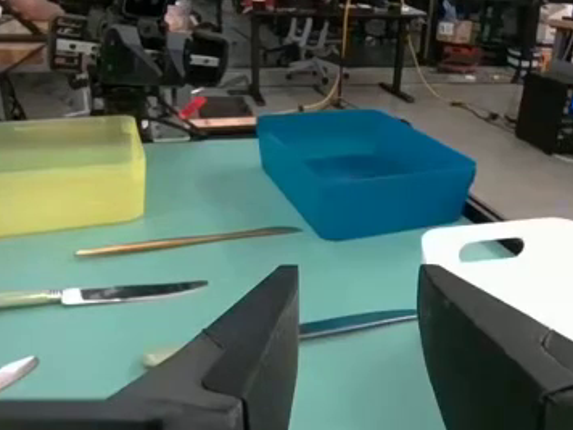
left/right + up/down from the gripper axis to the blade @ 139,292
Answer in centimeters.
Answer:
Left by 16 cm, down by 16 cm.
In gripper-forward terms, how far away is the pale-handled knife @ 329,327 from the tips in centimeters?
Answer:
24 cm.
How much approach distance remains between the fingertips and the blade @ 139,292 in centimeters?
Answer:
28 cm.
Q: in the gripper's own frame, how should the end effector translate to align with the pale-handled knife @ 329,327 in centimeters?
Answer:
Left by 0 cm, down by 17 cm.
